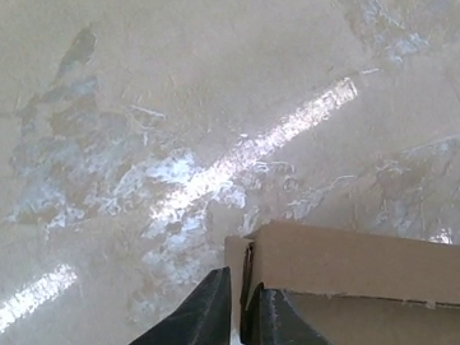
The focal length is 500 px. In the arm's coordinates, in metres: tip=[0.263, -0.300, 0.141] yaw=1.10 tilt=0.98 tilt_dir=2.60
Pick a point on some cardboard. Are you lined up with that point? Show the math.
Cardboard: at (381, 295)
Spot straight below the gripper: (244, 283)
Offset right in the picture ~ 0.038 m
Offset up in the picture ~ -0.003 m
Picture right, in the arm's axes = (cos(yaw), sin(yaw)) = (cos(1.10), sin(1.10)) = (0.454, 0.891)
Picture up, in the arm's axes = (-sin(yaw), cos(yaw)) = (-0.891, 0.454)
Move = offset right * picture right + offset up * picture up = 0.038 * (0.454, 0.891) + (-0.003) * (-0.891, 0.454) = (0.020, 0.032) m
Target = tip + move = (0.263, -0.300) + (0.020, 0.032) = (0.283, -0.268) m
Distance to move = sqrt(0.020**2 + 0.032**2) = 0.038 m
Lined up (within 0.02 m)? 0.038 >= 0.02, so no
